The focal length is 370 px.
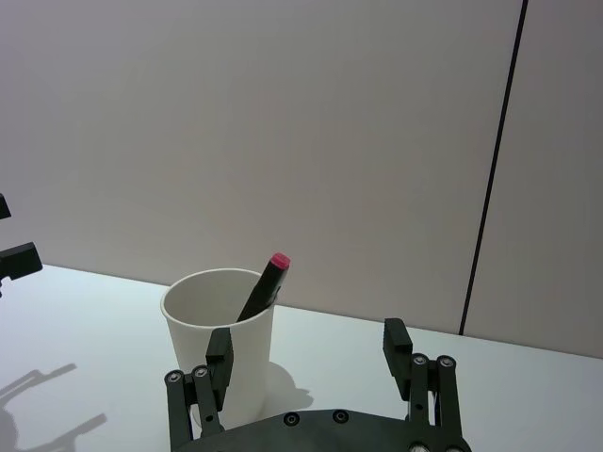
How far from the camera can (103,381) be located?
351mm

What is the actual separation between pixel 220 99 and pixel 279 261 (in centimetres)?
22.6

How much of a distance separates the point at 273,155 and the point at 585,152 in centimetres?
29.2

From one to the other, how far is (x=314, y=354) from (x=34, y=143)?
1.499 ft

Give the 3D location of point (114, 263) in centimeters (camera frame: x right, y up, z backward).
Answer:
(-26.5, -5.3, -53.1)

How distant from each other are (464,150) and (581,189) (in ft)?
0.358

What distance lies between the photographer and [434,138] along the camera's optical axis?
1.162 feet

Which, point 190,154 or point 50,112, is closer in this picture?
point 190,154

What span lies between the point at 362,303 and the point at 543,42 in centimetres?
30.9

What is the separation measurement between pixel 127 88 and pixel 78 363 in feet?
1.002

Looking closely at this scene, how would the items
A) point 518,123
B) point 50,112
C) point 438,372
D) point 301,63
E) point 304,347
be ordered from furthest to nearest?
point 50,112 → point 304,347 → point 301,63 → point 518,123 → point 438,372

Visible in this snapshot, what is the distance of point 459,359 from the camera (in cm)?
38.1

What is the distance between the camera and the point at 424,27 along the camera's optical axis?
323 mm

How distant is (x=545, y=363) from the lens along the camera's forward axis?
0.376 m

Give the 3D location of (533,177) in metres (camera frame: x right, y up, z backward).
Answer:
(0.218, 0.046, -0.342)

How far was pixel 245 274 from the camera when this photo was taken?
317mm

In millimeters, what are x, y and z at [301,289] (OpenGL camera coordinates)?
(2, -78, -461)

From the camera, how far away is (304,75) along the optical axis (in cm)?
36.6

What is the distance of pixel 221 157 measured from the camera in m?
0.424

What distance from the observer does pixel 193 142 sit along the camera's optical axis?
0.428 metres

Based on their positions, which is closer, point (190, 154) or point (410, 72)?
point (410, 72)

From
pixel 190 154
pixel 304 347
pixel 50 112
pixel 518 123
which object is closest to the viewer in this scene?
pixel 518 123

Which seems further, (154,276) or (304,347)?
(154,276)
